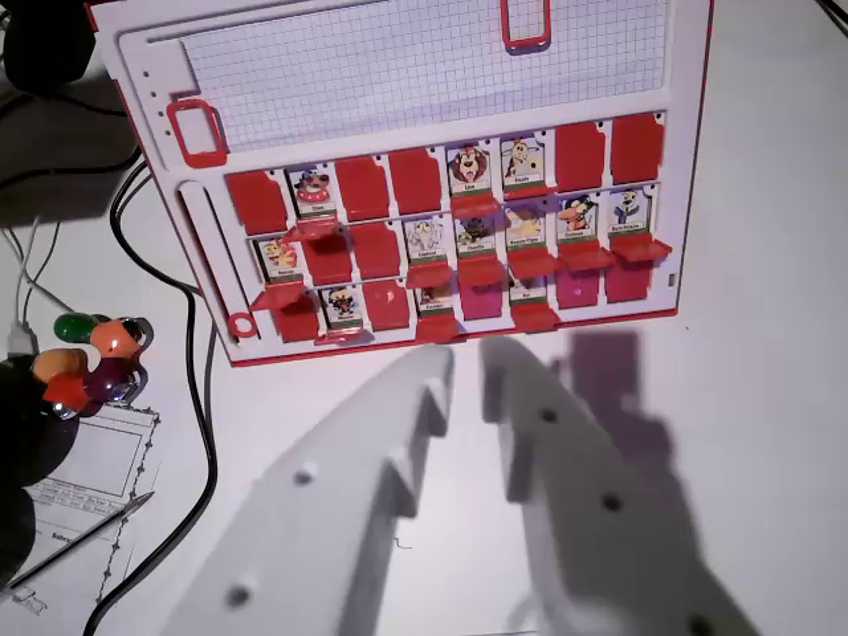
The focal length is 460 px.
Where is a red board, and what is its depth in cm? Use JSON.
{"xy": [159, 80], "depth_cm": 24.0}
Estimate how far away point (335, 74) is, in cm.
24.0
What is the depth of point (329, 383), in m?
0.319
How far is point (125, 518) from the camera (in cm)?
30.5
